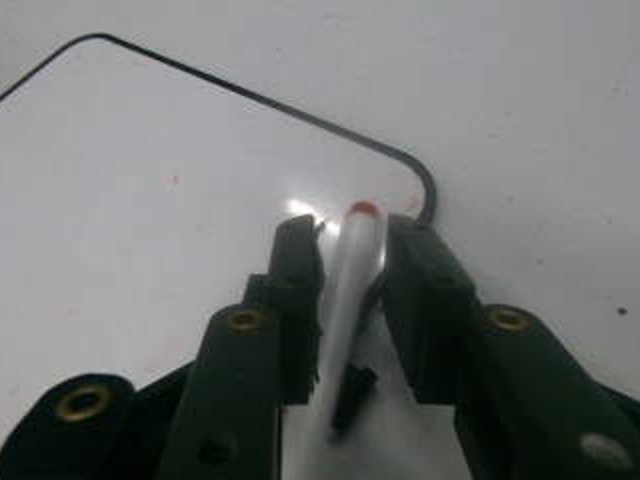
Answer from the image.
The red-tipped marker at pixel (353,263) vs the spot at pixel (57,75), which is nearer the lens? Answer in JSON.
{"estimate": "red-tipped marker at pixel (353,263)"}
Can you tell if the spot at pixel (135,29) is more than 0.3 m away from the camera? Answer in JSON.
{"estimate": false}
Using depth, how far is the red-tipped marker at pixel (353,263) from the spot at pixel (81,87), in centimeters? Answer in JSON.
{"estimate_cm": 16.6}
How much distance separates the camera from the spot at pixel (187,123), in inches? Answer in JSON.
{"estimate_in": 6.9}
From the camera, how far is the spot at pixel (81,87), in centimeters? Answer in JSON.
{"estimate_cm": 19.9}
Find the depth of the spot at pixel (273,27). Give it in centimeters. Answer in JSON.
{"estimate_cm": 20.0}
